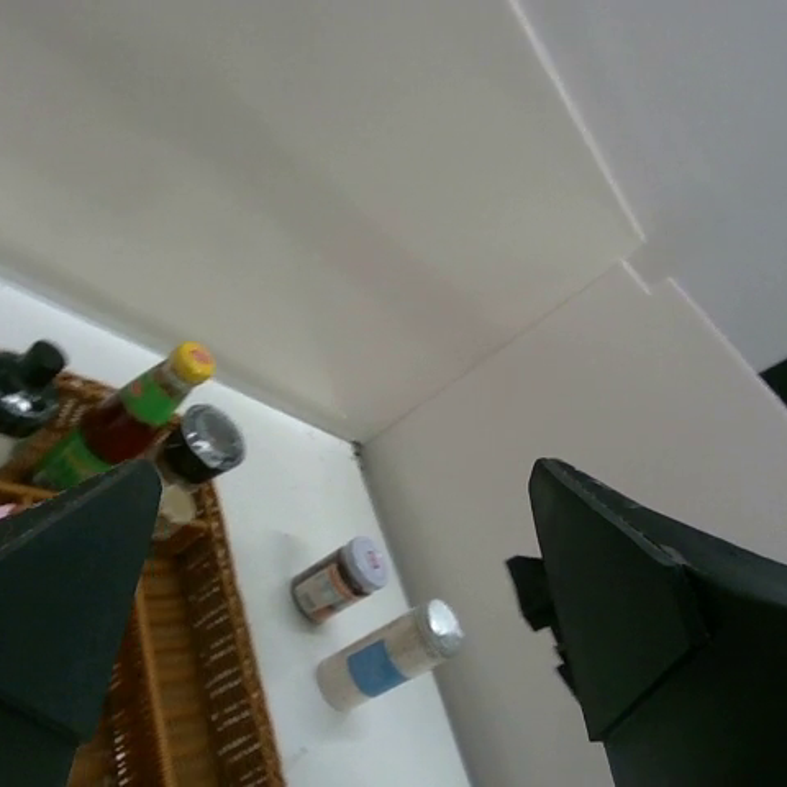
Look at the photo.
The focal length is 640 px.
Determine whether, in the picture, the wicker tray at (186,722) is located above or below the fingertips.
Below.
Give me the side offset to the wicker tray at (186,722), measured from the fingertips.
Left by 13.5 cm.
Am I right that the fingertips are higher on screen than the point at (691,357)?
No.
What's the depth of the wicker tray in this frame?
Roughly 50.5 cm.
